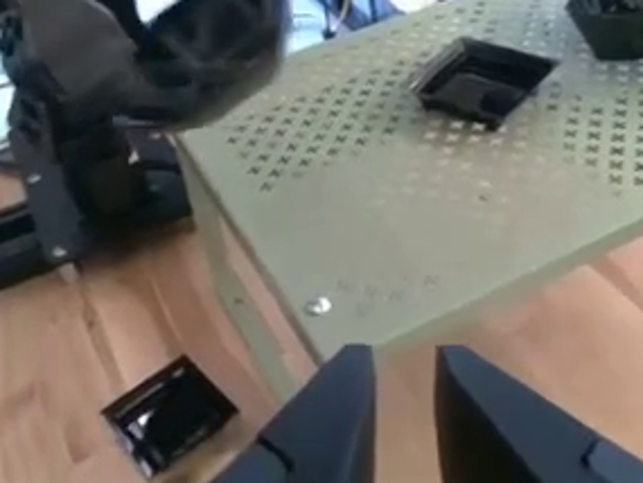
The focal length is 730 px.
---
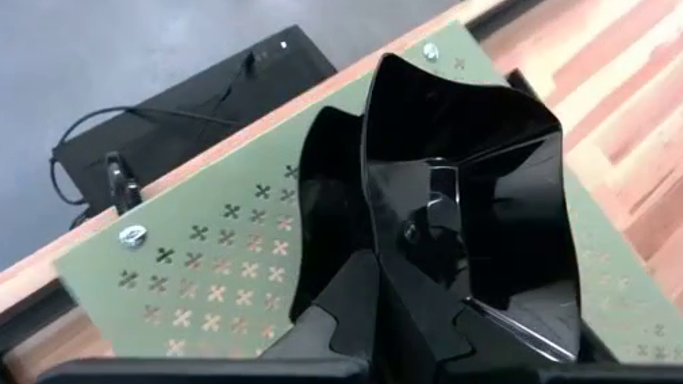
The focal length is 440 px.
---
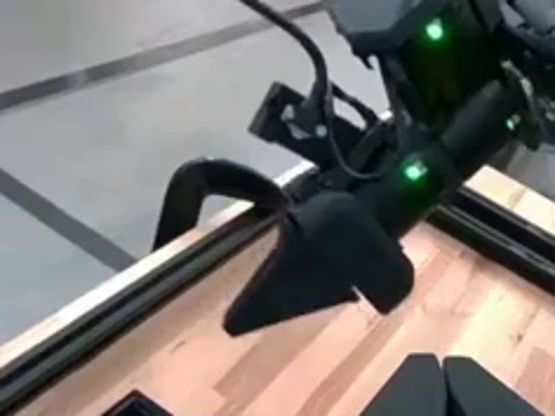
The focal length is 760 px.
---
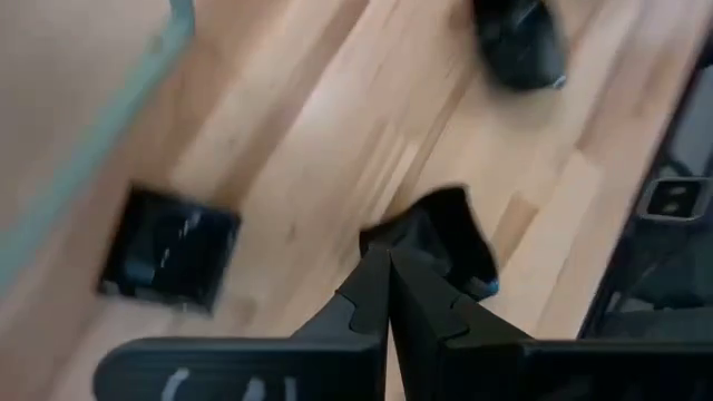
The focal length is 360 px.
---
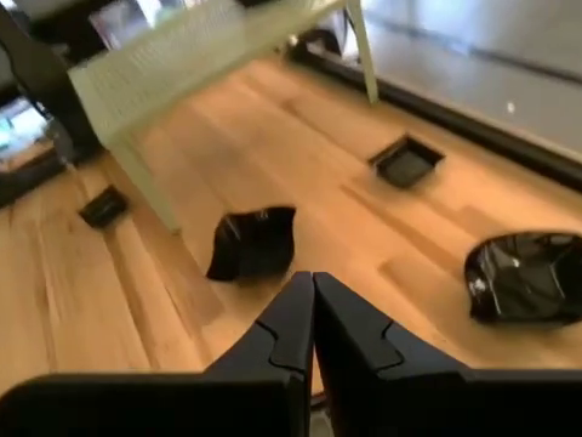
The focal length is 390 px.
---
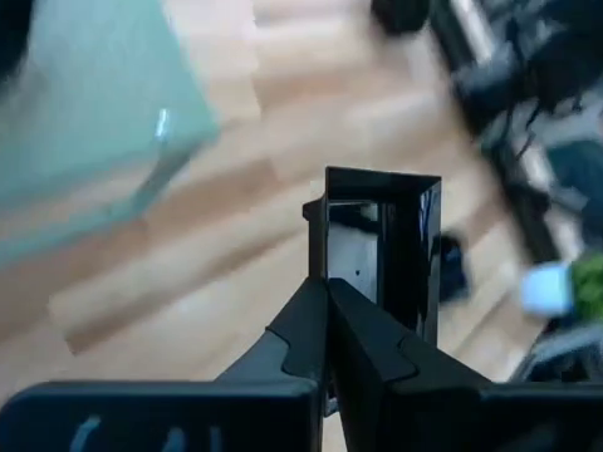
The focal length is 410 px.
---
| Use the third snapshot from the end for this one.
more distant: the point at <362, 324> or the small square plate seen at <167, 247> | small square plate seen at <167, 247> |
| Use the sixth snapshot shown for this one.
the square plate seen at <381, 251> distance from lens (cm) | 14 |
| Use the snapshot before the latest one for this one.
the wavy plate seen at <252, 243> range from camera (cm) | 41 |
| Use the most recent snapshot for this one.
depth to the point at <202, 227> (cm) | 36 |
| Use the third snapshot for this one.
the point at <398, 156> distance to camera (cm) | 41 |
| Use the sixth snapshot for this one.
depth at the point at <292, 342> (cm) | 7 |
